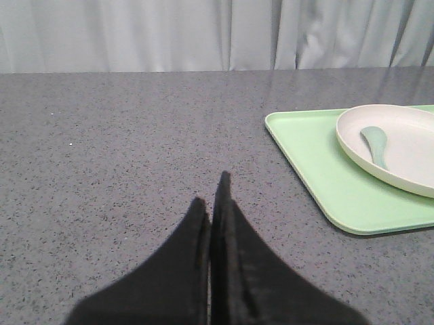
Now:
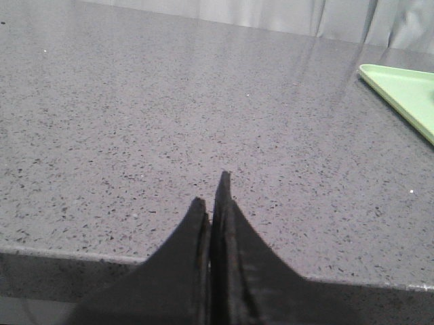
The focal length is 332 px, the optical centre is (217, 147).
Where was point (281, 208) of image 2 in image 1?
out of view
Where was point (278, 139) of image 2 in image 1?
hidden
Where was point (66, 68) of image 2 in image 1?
out of view
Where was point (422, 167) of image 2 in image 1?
[313, 250]
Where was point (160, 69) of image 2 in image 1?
[68, 172]
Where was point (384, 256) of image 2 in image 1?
out of view
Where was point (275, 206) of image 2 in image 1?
out of view
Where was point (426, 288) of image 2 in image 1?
out of view
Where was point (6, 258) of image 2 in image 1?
out of view
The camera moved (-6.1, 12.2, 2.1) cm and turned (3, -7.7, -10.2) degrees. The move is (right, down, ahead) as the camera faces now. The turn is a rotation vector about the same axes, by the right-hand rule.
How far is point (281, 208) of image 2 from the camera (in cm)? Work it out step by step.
In image 1: out of view, so can't triangulate
Depth ≈ 21.9 cm
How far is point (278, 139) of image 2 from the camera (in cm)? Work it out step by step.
In image 1: hidden, so can't triangulate
Depth ≈ 29.8 cm
